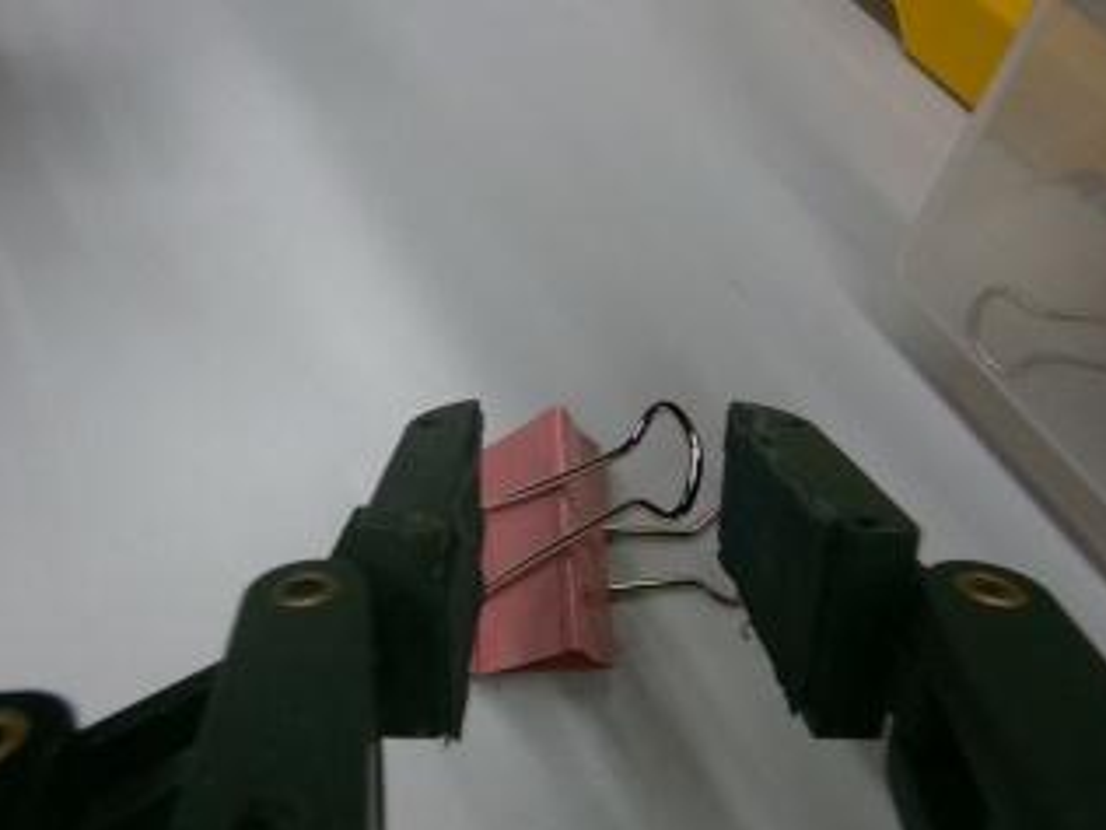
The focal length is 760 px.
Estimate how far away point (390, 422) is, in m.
0.16
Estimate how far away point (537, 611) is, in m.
0.12
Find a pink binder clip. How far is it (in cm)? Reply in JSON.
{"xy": [544, 492], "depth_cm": 12.9}
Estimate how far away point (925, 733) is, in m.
0.07
